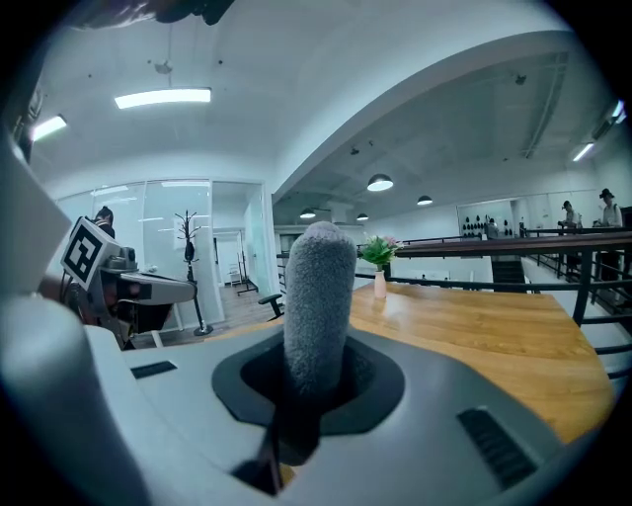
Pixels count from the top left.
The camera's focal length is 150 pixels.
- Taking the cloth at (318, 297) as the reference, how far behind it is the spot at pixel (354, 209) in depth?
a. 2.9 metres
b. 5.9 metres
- b
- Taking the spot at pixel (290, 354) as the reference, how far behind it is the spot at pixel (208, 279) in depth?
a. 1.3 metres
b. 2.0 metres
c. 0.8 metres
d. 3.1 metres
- b
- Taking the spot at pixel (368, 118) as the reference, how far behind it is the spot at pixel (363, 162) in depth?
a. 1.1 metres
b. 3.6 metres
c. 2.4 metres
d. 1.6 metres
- c
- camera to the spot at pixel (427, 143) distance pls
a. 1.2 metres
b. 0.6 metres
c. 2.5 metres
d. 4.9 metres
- c
